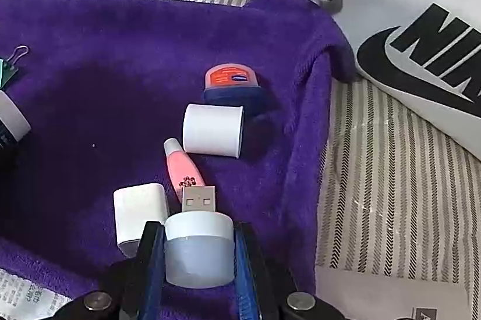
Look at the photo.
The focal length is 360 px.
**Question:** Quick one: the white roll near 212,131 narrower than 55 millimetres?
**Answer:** yes

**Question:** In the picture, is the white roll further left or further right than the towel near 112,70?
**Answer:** right

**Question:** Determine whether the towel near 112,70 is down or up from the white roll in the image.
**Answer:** up

